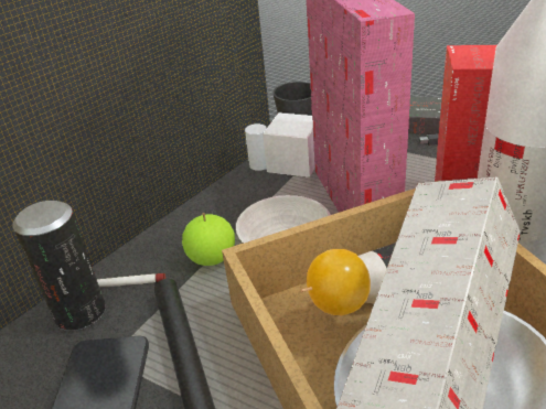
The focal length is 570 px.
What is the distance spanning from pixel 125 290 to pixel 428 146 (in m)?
0.484

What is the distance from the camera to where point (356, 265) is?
0.510 m

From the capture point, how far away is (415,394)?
0.343 meters

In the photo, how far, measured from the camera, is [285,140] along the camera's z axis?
0.782 metres

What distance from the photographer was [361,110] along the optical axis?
0.563 m

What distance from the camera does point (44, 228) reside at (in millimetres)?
529

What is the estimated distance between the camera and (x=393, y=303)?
399 millimetres

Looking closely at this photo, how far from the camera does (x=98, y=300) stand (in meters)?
0.604

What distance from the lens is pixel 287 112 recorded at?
2.792 ft

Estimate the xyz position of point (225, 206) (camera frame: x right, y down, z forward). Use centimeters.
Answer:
(-6.3, 0.3, 76.6)

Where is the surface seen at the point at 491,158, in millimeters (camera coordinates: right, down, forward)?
(221, -47, 566)

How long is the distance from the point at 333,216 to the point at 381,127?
4.14 inches

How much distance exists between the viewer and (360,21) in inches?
20.20

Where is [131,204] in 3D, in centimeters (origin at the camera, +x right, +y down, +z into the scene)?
(-24.1, 0.0, 99.0)
